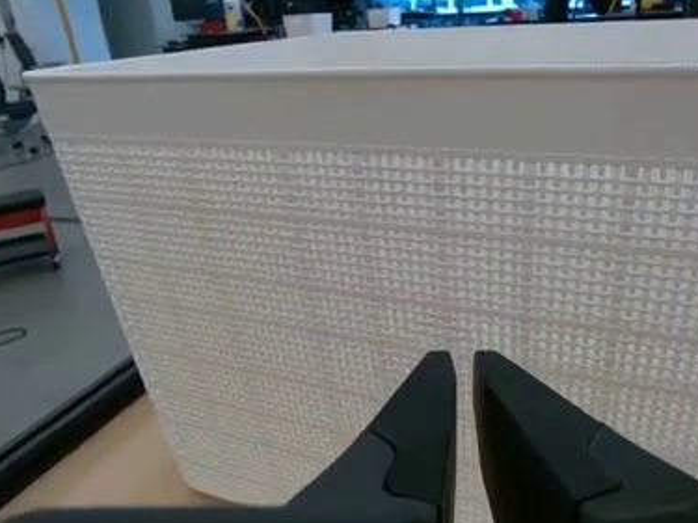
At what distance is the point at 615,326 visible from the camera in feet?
0.567

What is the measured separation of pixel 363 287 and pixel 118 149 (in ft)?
0.347

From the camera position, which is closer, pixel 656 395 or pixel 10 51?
pixel 656 395

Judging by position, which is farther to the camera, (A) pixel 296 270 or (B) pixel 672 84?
(A) pixel 296 270

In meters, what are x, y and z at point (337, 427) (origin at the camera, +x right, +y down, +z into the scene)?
(-0.004, 0.068, 0.248)

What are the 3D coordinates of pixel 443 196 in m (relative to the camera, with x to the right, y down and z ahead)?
(0.029, -0.019, 0.179)

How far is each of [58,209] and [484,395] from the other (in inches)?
160.66

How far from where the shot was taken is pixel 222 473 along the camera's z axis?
304 mm

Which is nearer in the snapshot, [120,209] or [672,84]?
[672,84]

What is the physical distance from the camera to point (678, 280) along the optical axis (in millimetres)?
158

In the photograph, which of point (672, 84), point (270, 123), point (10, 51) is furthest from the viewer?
point (10, 51)

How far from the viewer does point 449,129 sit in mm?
168

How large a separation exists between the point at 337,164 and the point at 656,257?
0.098 meters

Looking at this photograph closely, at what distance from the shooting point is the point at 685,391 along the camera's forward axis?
0.564 ft

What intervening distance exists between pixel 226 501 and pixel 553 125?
0.265m

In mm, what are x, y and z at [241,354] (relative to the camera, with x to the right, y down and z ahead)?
(-44, 39, 254)

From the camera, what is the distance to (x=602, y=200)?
15.8 centimetres

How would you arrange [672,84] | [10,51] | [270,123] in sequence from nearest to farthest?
[672,84] → [270,123] → [10,51]

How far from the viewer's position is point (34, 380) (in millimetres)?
2163

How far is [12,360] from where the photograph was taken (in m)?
2.312

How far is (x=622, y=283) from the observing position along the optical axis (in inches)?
6.54

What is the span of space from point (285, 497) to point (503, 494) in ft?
0.741

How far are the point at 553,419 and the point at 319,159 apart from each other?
0.134 metres
